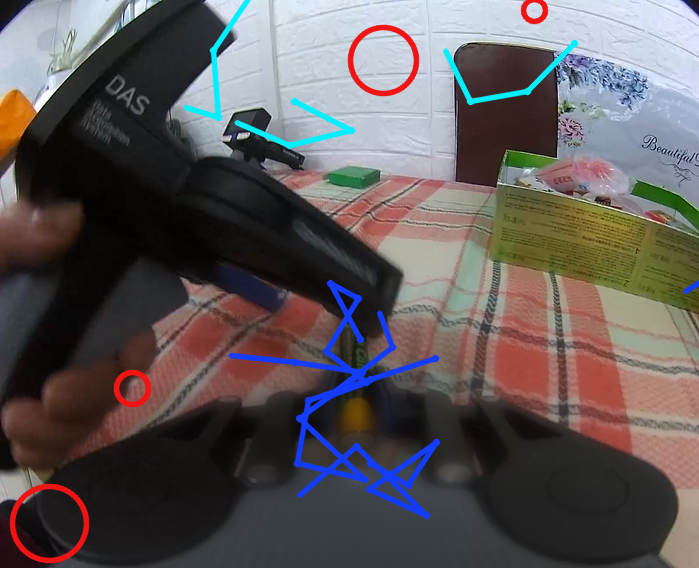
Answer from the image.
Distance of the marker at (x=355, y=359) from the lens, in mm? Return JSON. {"answer_mm": 137}
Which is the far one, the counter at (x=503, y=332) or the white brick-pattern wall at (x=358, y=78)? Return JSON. {"answer": "white brick-pattern wall"}
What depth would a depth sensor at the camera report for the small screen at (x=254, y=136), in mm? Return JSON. {"answer_mm": 516}
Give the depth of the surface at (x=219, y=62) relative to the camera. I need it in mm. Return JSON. {"answer_mm": 579}
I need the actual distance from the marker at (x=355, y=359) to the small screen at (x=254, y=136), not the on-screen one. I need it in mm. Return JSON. {"answer_mm": 534}
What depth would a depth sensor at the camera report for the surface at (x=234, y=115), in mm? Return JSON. {"answer_mm": 538}
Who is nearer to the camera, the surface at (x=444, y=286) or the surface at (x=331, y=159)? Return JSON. {"answer": "surface at (x=444, y=286)"}
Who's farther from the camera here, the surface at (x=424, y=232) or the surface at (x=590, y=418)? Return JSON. {"answer": "surface at (x=424, y=232)"}
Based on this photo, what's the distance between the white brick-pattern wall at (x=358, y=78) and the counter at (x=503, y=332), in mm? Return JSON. {"answer_mm": 545}
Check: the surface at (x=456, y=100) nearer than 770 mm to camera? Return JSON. {"answer": true}
